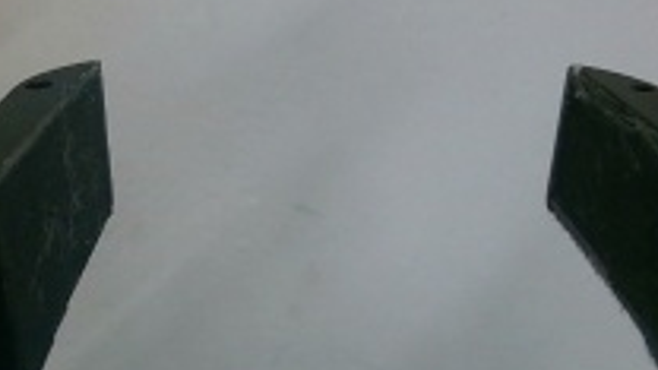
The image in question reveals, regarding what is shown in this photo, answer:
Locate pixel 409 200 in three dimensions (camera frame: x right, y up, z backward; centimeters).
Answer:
(2.1, -0.4, -18.5)

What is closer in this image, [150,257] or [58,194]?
[58,194]

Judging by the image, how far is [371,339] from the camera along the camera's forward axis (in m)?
0.175

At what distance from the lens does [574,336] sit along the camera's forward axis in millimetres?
185

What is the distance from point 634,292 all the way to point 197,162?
0.114 m

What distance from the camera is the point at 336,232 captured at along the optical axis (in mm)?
179

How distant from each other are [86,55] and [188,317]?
7.4 centimetres

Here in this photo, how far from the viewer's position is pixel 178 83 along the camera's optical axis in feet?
0.592

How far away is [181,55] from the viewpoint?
0.182 m

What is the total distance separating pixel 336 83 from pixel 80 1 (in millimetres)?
74

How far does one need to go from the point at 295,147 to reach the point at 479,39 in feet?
0.212

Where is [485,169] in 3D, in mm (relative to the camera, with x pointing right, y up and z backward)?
(43, 5, -191)

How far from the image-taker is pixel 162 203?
0.172 metres

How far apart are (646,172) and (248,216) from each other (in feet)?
0.353

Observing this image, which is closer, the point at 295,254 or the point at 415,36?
the point at 295,254

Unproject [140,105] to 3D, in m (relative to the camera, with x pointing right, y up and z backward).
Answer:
(-0.050, 0.021, -0.177)

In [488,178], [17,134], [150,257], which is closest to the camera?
[17,134]

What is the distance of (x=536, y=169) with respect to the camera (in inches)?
7.65

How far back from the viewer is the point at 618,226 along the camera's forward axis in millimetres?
94

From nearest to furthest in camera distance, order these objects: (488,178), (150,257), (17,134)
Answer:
1. (17,134)
2. (150,257)
3. (488,178)

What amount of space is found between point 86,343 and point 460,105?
11.6 cm

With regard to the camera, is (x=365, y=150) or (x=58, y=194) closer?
(x=58, y=194)

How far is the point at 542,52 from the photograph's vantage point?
204mm
